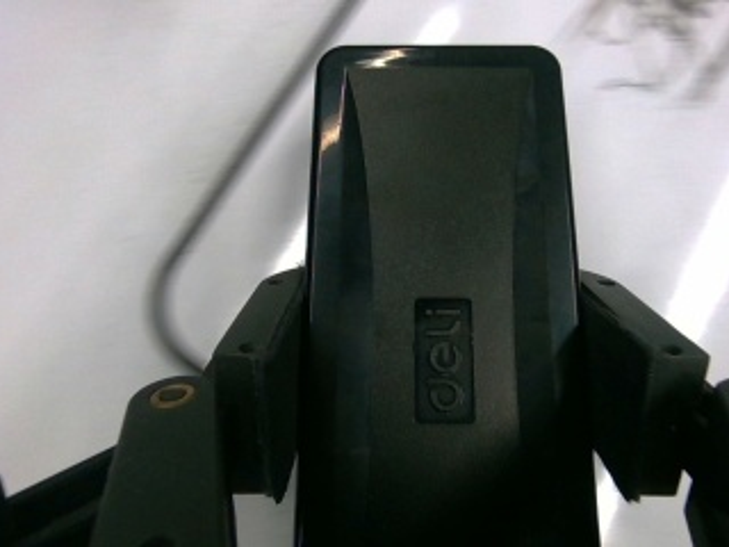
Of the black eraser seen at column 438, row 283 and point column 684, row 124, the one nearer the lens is the black eraser seen at column 438, row 283.
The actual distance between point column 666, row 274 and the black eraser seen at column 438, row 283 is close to 67 mm.
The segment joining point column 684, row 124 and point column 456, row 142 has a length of 75 mm.
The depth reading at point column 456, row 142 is 83 mm.
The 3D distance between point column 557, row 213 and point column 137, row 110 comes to 120 mm.
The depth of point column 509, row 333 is 77 mm.
